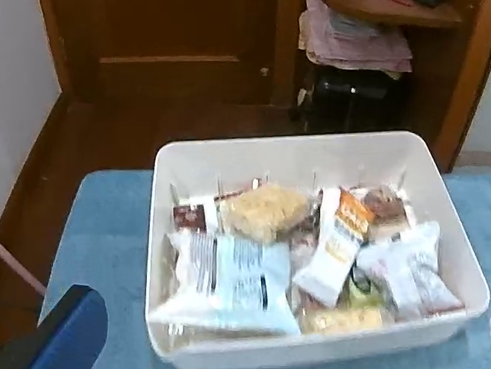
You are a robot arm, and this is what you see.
<question>If the orange-and-white bar were nudged slightly to the left from the camera's view, would the orange-and-white bar and the pale blue packet seen at 246,274 end up closer together or further apart?</question>
<answer>closer together</answer>
<question>To list the orange-and-white bar ahead of the pale blue packet seen at 246,274 when naming things across the image from one edge to the other, which edge, right or left, do you begin at?</question>
<answer>right</answer>
